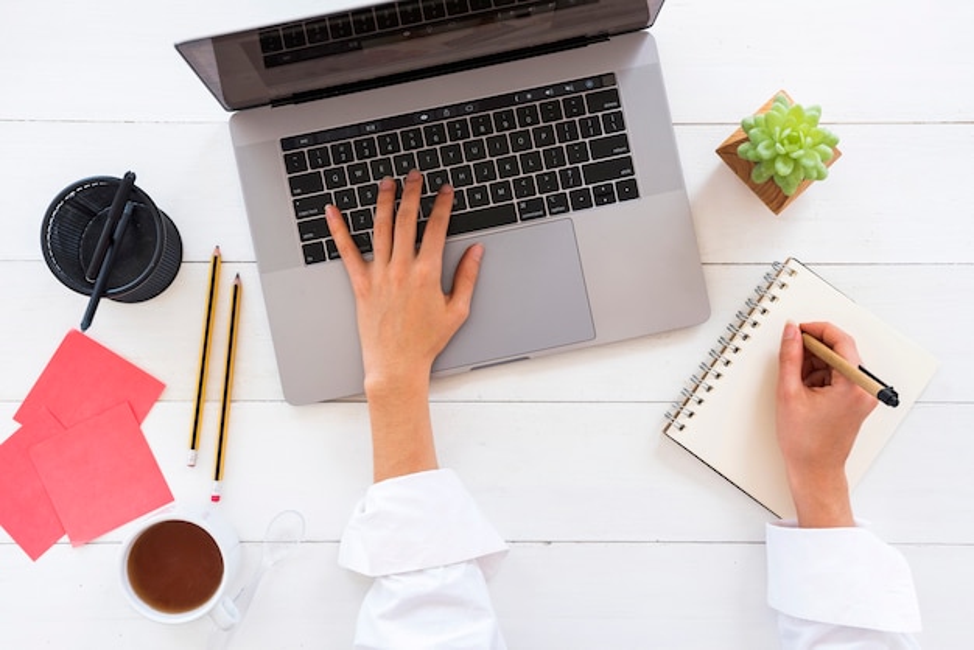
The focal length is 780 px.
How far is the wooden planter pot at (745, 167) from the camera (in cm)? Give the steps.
Edge pixels: (728, 167), (795, 102)
Actual size ≈ 9.4 cm
Apparent size = √((795 - 728)² + (167 - 102)²) = 93 px
Depth = focal length × actual size / apparent size = 780 × 9.4 / 93 = 78.8 cm
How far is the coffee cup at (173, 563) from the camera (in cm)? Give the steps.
Edge pixels: (119, 561), (241, 561)
Actual size ≈ 11.4 cm
Apparent size = 241 - 119 = 122 px
Depth = focal length × actual size / apparent size = 780 × 11.4 / 122 = 72.9 cm
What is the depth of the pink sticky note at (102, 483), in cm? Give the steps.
Edge pixels: (49, 498), (151, 450)
Actual size ≈ 11.6 cm
Apparent size = √((151 - 49)² + (498 - 450)²) = 113 px
Depth = focal length × actual size / apparent size = 780 × 11.6 / 113 = 80.1 cm
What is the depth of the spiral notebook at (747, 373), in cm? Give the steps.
Edge pixels: (867, 309), (736, 488)
Actual size ≈ 22.6 cm
Apparent size = √((867 - 736)² + (488 - 309)²) = 222 px
Depth = focal length × actual size / apparent size = 780 × 22.6 / 222 = 79.4 cm
